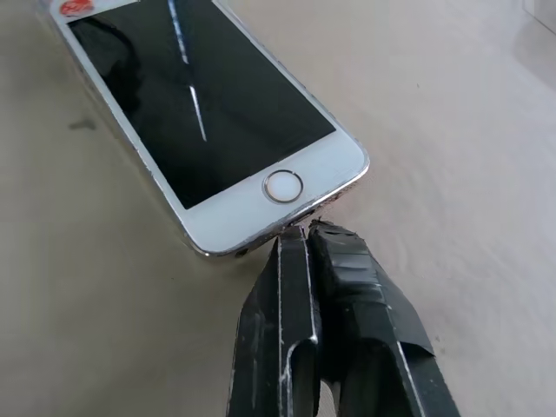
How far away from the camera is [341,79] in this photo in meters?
0.138

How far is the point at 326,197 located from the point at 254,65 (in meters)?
0.061

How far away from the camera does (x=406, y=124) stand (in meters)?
0.132

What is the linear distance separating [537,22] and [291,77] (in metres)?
0.147

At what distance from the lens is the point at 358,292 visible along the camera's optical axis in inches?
2.46

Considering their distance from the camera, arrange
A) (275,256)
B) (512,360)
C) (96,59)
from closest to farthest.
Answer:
(275,256) < (512,360) < (96,59)

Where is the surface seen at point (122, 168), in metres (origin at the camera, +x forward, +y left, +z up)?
(0.112, 0.049, 0.013)

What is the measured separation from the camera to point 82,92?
12.4 centimetres

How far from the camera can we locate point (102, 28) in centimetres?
12.8

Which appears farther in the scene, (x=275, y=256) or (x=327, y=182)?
(x=327, y=182)

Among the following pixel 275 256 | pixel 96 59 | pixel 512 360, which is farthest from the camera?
pixel 96 59

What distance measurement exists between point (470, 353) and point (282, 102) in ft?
0.317

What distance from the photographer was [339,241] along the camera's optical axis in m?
0.076

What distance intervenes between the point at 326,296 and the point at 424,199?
70 mm

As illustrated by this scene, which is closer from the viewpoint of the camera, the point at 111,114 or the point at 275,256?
the point at 275,256

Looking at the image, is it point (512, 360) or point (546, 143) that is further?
point (546, 143)

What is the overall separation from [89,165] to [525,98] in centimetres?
17.9

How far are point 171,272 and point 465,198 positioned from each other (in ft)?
0.335

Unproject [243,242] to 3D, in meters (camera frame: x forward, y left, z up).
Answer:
(0.095, 0.008, -0.010)

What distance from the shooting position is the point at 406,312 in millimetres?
61

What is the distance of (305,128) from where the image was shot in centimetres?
11.3

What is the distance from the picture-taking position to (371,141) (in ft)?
0.417

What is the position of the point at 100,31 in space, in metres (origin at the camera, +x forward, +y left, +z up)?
(0.127, 0.065, 0.066)
